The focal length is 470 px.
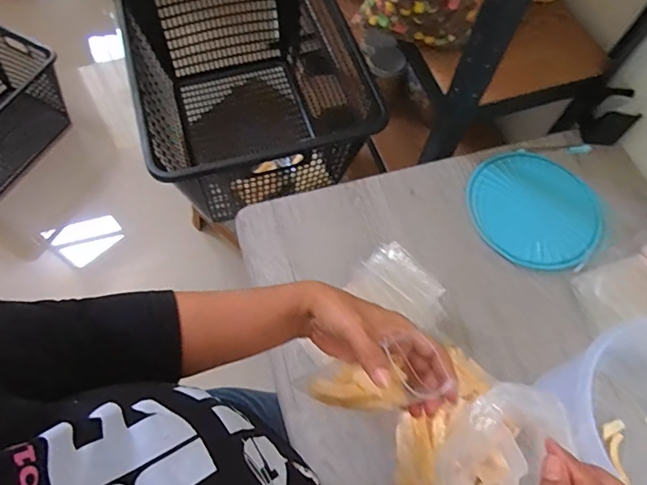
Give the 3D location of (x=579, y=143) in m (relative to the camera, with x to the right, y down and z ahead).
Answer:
(0.451, -0.176, 0.848)

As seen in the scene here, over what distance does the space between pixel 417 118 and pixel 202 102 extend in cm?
57.4

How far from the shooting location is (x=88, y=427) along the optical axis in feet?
0.744

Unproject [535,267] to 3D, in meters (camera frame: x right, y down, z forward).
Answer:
(0.324, 0.037, 0.742)

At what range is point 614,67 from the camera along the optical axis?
0.791 metres

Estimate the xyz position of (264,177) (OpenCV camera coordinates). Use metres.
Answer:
(-0.111, -0.124, 0.884)

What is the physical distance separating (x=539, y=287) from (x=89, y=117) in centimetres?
164.2

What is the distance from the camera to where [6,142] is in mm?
1449

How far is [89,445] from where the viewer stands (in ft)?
0.729

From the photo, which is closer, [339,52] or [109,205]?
[339,52]

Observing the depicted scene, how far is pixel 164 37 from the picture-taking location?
1.126 metres

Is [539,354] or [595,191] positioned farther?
[595,191]

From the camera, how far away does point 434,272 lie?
0.744 meters

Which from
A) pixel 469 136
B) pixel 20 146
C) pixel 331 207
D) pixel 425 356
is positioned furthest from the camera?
pixel 20 146

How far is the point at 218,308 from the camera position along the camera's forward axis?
431 mm

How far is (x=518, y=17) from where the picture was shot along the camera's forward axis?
0.599 meters

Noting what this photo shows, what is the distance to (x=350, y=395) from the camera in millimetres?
430

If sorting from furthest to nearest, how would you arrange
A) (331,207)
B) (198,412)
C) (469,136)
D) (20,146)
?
(20,146)
(469,136)
(331,207)
(198,412)

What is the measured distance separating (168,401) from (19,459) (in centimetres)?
10.0

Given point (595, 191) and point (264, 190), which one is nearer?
point (595, 191)

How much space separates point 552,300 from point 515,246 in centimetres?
9.6

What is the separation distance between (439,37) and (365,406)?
1.964 ft

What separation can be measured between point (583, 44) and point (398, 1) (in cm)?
37.1
